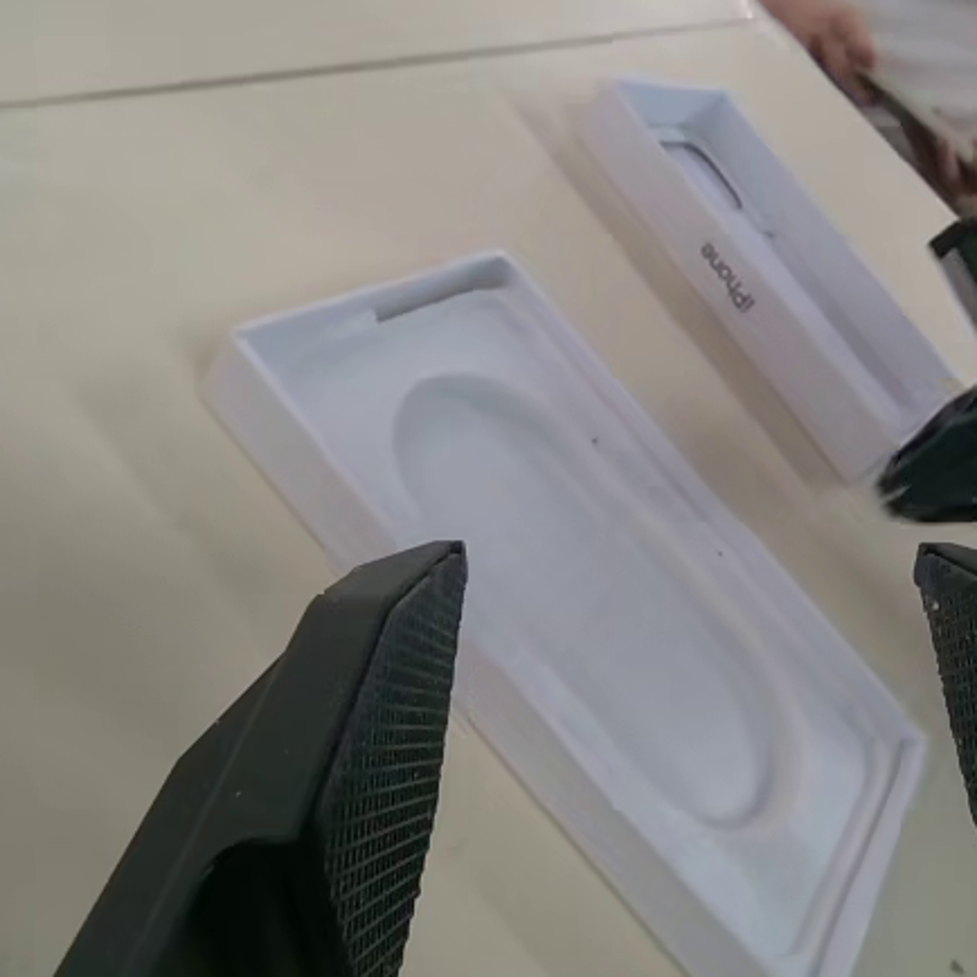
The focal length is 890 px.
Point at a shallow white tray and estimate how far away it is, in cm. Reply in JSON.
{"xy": [649, 671], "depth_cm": 21.8}
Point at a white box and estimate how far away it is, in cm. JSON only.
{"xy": [755, 273], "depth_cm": 33.8}
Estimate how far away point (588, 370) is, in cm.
25.5
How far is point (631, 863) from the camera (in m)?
0.178
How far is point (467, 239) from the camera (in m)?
0.269
